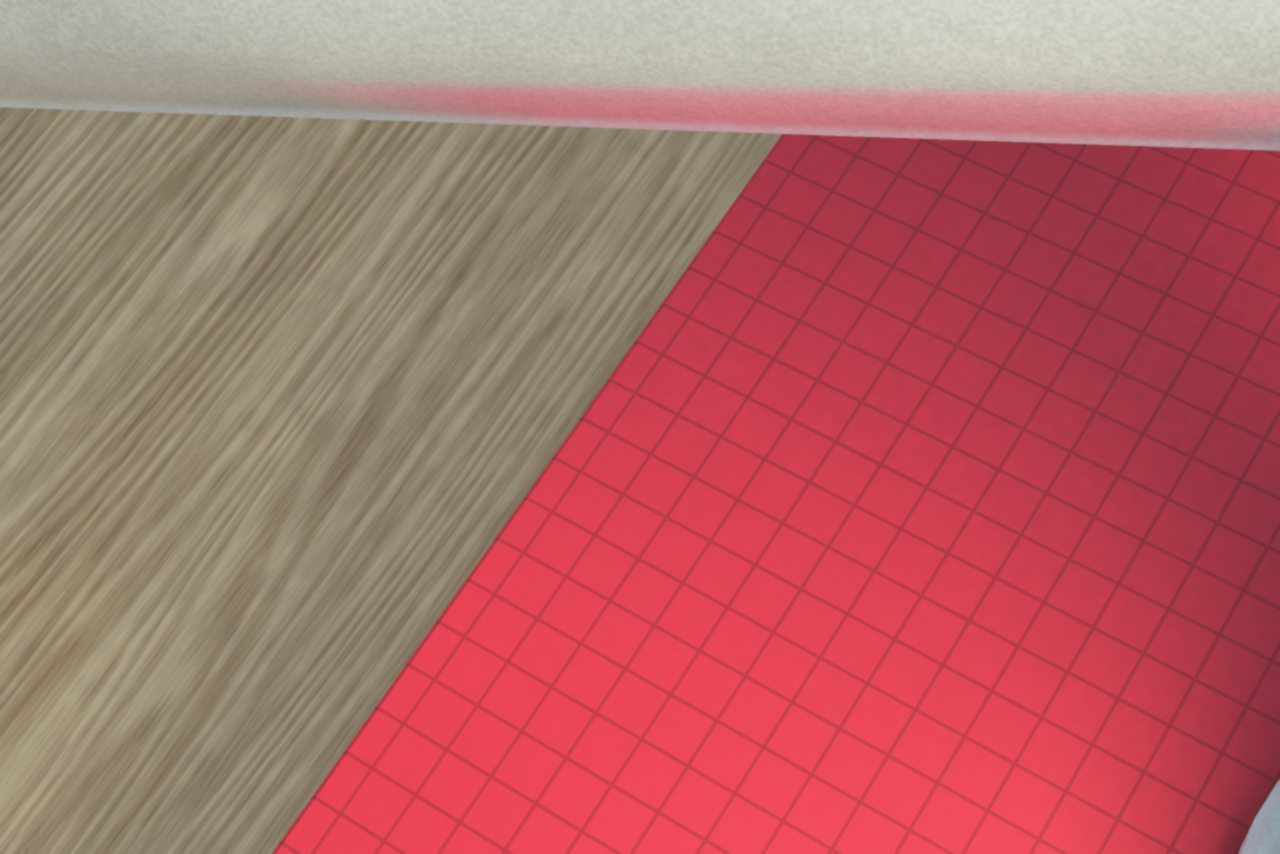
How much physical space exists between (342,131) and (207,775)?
0.564 meters

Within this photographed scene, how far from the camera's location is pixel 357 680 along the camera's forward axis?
151.9cm

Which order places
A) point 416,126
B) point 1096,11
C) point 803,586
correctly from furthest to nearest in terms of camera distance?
point 416,126 > point 803,586 > point 1096,11

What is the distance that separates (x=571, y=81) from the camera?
21.9cm

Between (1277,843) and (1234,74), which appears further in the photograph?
(1277,843)

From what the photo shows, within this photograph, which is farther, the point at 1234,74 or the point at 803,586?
the point at 803,586

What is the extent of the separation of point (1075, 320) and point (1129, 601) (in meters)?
0.099

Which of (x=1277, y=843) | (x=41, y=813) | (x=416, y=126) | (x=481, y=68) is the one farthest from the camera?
(x=416, y=126)

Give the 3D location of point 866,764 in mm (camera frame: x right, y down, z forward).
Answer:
(67, 99, 612)

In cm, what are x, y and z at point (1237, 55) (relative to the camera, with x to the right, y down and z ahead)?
(5.4, -3.4, 19.0)

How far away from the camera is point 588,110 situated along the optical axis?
227mm

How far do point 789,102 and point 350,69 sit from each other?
48 mm

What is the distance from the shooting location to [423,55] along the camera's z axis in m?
0.219

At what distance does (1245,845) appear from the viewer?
557mm

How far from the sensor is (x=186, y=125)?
177.5cm

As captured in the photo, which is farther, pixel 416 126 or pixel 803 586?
pixel 416 126

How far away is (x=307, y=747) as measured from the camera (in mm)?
1499

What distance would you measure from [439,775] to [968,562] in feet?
0.568

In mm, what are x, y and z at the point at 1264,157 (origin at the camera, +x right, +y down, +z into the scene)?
(208, -90, 693)

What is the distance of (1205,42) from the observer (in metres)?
0.190

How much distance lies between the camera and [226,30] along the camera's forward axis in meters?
0.224

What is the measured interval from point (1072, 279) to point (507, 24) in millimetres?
493

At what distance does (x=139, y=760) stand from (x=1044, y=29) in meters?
1.403
